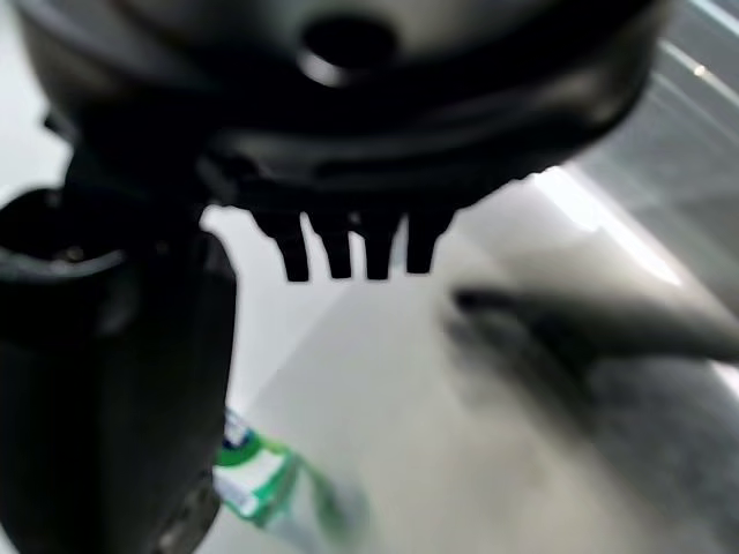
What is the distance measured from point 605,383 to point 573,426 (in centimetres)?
1.9

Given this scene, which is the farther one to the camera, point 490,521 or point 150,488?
point 490,521

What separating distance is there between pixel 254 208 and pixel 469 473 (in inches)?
5.15

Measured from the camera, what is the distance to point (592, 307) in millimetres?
138

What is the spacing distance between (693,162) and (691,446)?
10.1cm

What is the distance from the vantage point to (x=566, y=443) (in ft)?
0.401

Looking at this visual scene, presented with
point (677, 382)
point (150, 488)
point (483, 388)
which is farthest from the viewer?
point (483, 388)

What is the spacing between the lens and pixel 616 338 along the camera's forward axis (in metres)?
0.128

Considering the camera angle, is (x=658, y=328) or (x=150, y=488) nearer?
(x=150, y=488)

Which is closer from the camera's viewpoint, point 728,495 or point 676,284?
point 728,495

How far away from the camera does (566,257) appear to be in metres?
0.158

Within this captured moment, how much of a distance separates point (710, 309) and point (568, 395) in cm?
5.2

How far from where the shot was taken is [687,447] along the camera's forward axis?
0.327 ft

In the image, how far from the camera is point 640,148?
14.7cm

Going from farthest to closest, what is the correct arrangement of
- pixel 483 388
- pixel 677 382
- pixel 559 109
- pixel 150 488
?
pixel 483 388 > pixel 677 382 > pixel 150 488 > pixel 559 109

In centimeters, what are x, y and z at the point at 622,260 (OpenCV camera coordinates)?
(10.1, -1.1, 13.8)

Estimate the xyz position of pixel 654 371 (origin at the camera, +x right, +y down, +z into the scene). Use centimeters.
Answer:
(9.5, 2.8, 11.5)

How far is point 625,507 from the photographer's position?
10.4cm

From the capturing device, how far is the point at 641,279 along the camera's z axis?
130 mm

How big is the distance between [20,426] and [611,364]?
0.531 feet

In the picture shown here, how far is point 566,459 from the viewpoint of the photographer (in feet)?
0.393

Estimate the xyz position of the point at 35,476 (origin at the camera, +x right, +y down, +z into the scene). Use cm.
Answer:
(-6.1, 3.4, 6.3)

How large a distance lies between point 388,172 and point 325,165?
11 millimetres
